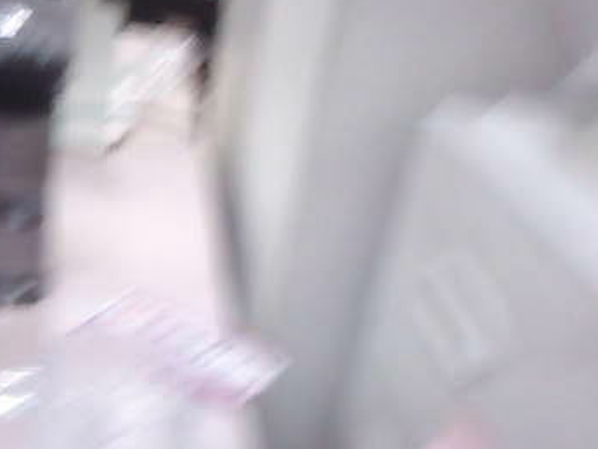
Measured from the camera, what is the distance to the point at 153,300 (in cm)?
65.8

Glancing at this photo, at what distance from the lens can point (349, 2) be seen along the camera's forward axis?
54.6 cm

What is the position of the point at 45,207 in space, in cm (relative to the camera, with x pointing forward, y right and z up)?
(54.7, -18.0, 1.2)

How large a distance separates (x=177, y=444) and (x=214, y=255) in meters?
0.290

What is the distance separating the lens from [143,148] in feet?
3.364

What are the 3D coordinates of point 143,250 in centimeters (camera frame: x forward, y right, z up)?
(74.8, -15.0, -2.5)

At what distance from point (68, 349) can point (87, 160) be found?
31.0cm

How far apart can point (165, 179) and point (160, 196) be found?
0.185 ft

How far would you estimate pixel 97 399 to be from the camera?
1.717 feet

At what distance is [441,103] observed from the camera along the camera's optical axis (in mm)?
584

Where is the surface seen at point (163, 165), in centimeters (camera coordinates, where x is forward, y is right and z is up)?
(98.0, -17.0, 7.5)

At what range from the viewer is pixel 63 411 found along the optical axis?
1.652 ft

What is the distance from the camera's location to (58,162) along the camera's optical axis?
0.817m

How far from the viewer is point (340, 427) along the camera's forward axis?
619 mm

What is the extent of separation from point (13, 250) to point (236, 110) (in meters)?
0.365

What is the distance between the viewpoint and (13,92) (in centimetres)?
49.7
